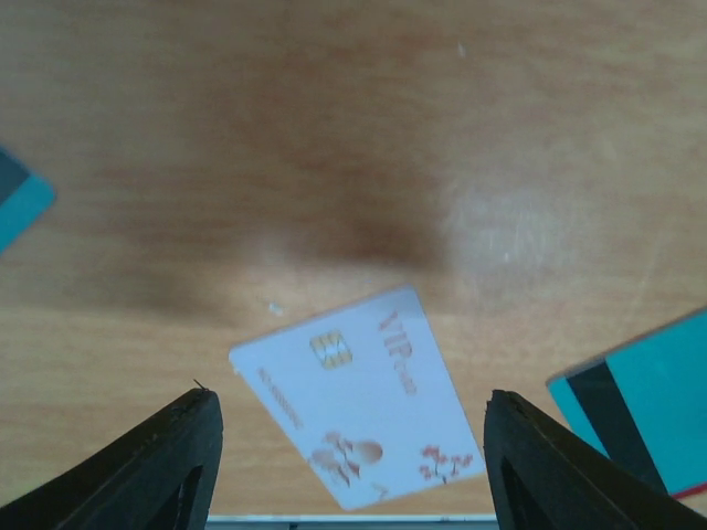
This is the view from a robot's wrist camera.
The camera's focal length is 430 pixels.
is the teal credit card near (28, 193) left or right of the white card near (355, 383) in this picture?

Left

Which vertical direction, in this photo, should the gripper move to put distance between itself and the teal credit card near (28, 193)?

Down

